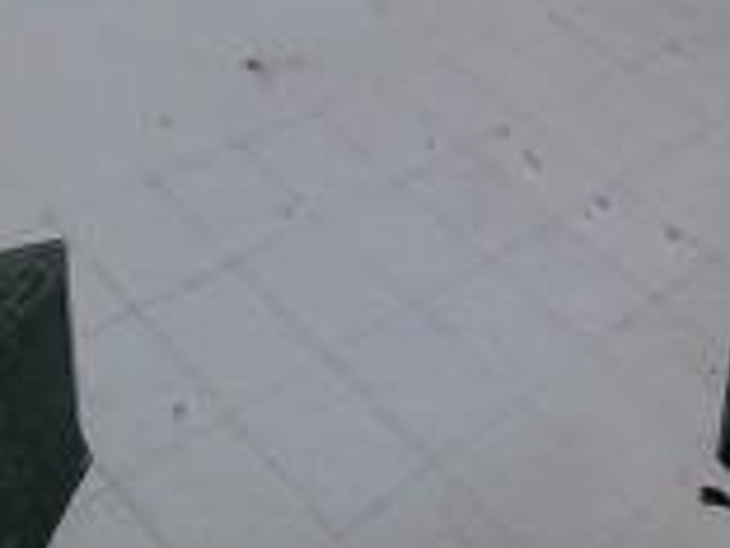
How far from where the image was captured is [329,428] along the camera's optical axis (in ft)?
0.49

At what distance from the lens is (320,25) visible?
0.738ft

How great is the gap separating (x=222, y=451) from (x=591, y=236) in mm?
87

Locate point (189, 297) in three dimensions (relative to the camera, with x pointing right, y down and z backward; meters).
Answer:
(-0.028, 0.004, -0.161)

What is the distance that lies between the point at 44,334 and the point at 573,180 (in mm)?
138

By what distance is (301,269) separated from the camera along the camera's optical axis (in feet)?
0.56

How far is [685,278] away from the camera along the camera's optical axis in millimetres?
190

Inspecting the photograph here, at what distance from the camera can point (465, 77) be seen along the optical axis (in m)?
0.22

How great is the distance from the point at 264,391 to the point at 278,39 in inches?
3.74

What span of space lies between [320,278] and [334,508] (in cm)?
4.4

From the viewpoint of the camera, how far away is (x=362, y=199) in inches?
7.34

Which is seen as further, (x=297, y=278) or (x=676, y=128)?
(x=676, y=128)

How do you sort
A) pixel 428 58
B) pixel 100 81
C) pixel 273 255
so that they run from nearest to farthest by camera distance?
pixel 273 255, pixel 100 81, pixel 428 58

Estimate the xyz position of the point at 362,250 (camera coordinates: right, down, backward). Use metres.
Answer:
(-0.001, -0.004, -0.177)

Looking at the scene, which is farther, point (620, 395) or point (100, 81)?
point (100, 81)

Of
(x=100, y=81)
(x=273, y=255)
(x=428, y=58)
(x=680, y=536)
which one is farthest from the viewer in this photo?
(x=428, y=58)

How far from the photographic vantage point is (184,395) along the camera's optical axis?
0.15 meters

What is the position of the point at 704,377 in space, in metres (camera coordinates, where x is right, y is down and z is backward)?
(0.056, 0.017, -0.173)

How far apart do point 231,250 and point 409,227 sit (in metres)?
0.03

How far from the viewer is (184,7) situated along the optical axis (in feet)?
0.72

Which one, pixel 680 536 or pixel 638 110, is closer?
pixel 680 536

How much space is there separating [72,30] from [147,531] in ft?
0.38

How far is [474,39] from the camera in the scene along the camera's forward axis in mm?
234
